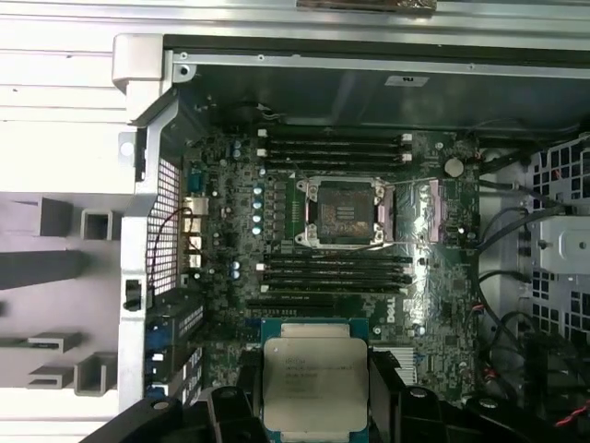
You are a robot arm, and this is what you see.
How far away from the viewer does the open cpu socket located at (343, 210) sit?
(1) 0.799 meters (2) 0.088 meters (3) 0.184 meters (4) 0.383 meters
(4) 0.383 meters
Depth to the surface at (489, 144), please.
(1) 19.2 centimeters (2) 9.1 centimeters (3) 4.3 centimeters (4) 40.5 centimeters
(4) 40.5 centimeters
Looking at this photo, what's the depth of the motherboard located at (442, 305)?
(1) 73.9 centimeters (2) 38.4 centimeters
(2) 38.4 centimeters
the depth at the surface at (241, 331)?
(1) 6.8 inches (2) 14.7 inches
(2) 14.7 inches
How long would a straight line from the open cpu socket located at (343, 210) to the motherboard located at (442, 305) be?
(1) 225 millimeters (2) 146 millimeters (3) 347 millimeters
(2) 146 millimeters
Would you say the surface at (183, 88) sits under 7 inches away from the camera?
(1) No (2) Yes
(1) No
